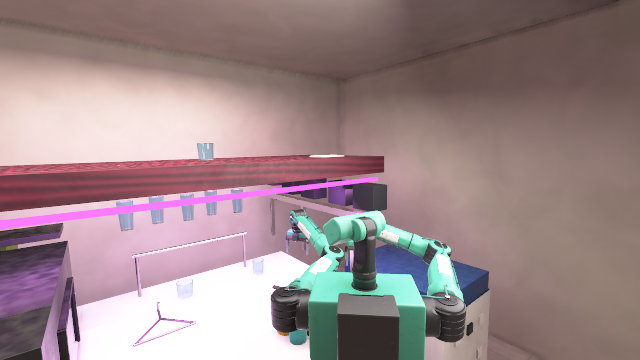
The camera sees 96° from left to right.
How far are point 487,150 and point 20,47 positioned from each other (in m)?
3.637

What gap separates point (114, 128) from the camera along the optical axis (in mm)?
2378

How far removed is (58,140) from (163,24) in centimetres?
118.6

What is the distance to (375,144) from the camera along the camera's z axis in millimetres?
3458

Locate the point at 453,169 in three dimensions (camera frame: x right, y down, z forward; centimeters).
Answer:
(126.9, -10.0, 273.6)

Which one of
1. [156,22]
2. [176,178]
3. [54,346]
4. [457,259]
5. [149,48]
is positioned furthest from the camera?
[457,259]

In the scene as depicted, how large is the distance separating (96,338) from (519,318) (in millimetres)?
2935

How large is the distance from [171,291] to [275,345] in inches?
34.30

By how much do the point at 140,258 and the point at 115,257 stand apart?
0.187 meters

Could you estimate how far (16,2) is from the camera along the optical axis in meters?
1.716

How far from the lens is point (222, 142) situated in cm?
294.2

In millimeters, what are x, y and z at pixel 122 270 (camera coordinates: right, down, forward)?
(-1709, 783, 2491)

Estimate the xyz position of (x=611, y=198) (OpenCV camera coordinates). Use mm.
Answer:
(1940, 123, 1915)

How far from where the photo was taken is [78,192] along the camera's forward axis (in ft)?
3.457

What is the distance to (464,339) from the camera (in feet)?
5.513

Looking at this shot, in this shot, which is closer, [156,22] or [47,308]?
[47,308]

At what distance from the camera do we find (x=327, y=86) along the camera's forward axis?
146.89 inches

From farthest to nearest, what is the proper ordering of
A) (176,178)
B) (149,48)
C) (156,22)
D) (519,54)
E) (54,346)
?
(149,48) → (519,54) → (156,22) → (176,178) → (54,346)

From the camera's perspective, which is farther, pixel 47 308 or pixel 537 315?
pixel 537 315

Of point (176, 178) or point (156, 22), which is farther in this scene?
point (156, 22)

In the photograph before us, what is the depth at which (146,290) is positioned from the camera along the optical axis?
70.08 inches

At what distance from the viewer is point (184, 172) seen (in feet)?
4.177

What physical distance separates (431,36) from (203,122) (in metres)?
2.190
